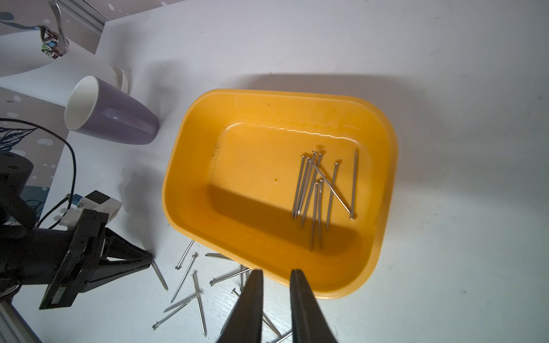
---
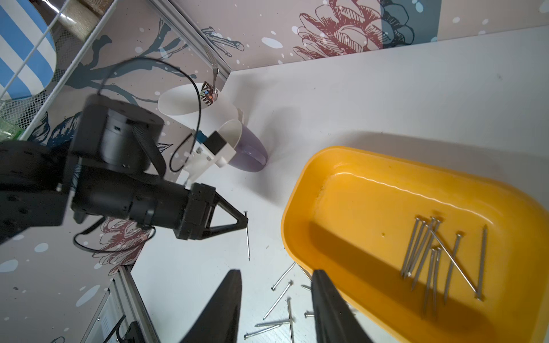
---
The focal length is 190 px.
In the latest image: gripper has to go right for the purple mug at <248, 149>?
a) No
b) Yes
a) No
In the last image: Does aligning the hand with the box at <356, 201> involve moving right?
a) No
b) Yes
b) Yes
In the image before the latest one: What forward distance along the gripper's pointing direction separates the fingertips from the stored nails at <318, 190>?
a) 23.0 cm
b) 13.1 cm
b) 13.1 cm
